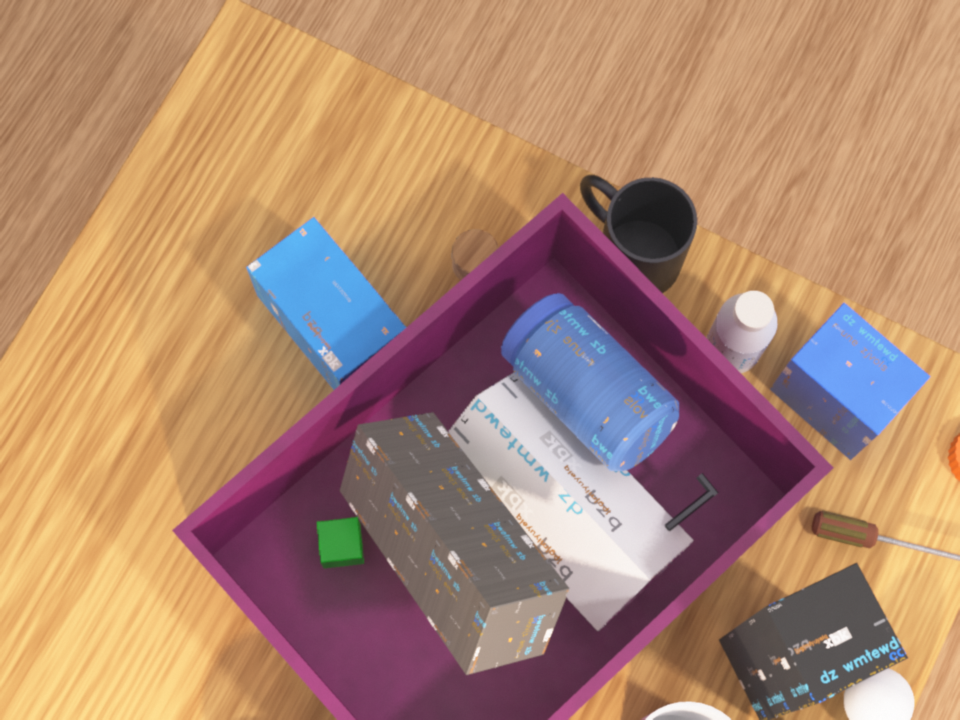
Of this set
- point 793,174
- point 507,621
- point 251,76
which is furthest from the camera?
point 793,174

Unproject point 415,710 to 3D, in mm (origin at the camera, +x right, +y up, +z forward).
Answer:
(-51, -278, 1321)

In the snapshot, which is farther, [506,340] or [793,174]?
[793,174]

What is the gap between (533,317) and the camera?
1283 mm

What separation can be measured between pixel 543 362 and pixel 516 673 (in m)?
0.256

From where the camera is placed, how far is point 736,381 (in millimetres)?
1275

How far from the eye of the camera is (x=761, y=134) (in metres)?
2.265

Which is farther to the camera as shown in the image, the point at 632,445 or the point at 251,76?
the point at 251,76

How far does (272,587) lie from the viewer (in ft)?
4.416

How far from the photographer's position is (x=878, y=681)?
4.218 ft

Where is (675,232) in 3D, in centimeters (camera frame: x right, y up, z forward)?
(16.6, 10.8, 141.3)

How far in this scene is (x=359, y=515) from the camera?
127.0 cm

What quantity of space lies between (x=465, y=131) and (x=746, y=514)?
1.349 ft

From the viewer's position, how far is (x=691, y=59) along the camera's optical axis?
2294 millimetres

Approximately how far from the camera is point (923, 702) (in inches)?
81.29

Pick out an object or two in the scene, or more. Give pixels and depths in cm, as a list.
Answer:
- screwdriver (861, 533): 134.5 cm
- cube (340, 542): 132.3 cm

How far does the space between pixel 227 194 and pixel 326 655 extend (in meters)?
0.406

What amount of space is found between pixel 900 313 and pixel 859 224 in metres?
0.133
